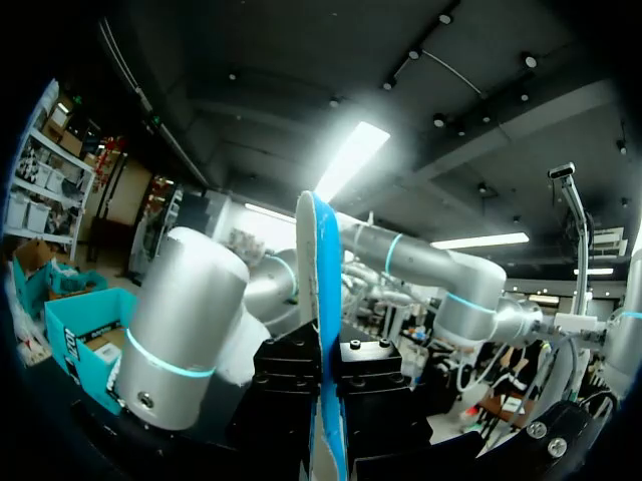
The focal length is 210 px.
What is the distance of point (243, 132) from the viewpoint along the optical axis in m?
2.83

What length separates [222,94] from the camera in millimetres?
1985

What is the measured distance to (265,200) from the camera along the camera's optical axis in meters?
4.46

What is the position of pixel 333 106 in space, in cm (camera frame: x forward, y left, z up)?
(197.2, -6.8, 154.2)

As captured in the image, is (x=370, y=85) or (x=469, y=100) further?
(x=370, y=85)

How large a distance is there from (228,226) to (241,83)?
140.15 inches

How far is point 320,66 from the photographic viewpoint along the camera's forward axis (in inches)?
57.73

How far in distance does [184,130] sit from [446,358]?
183.86 inches

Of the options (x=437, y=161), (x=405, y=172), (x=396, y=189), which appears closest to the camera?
(x=437, y=161)

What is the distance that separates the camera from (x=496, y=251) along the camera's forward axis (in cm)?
346.5

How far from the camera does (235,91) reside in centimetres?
195.9

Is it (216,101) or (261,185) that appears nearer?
(216,101)

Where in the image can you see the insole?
[319,261]

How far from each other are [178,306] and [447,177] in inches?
124.54

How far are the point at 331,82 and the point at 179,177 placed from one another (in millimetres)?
4065

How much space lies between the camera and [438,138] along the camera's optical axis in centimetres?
186.9

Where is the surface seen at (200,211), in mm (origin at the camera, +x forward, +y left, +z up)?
(1538, 1069, 291)

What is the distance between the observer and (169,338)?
0.12 metres
